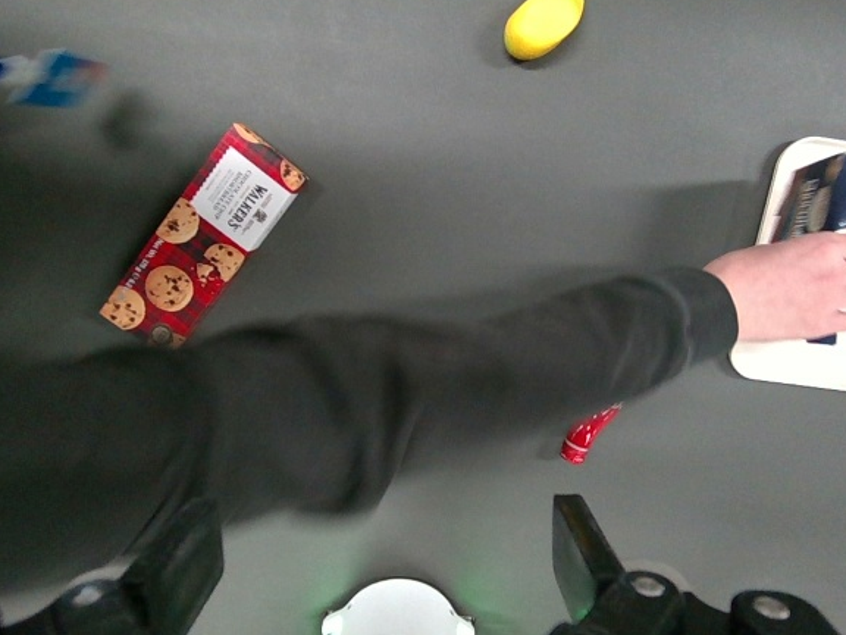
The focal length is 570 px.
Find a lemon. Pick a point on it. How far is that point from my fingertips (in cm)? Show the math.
Where the fingertips would meet: pixel (381, 497), depth ≈ 16.3 cm
Lemon: pixel (548, 16), depth ≈ 49.1 cm
Forward = object depth − fingertip depth = 49.1 − 16.3 = 32.8 cm
Right of the fingertips ≈ 12.0 cm
Down from the fingertips ≈ -31.0 cm
Straight-line distance = √(forward² + right² + down²) = √(32.8² + 12.0² + (-31.0)²) = 46.7 cm
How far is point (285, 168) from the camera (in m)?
0.52
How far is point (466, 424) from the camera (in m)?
0.34
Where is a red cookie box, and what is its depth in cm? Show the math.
Position in the image: (235, 200)
Opposite edges: (139, 332), (273, 147)
Span in pixels = √((273 − 139)² + (332 − 147)²) = 228 px
Real span ≈ 21.7 cm
Depth = focal length × real span / span in pixels = 570 × 21.7 / 228 = 54.2 cm
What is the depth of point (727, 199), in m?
0.56
